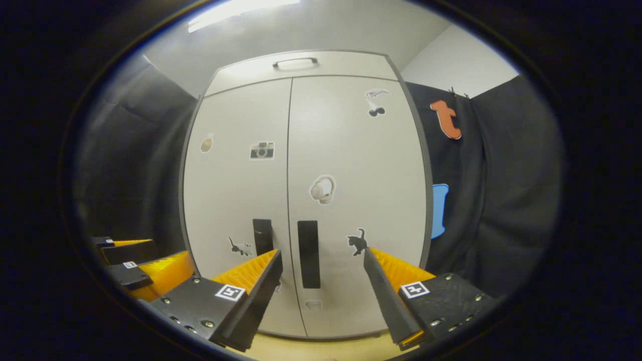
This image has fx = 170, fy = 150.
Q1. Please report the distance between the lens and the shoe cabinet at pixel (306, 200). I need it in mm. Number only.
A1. 262

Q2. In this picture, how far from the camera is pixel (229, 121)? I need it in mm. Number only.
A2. 289

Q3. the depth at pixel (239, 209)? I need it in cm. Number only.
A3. 27.2

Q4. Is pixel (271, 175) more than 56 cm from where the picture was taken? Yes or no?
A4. No.

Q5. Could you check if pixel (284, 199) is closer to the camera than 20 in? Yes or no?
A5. Yes.

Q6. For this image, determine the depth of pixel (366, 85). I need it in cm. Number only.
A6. 27.6

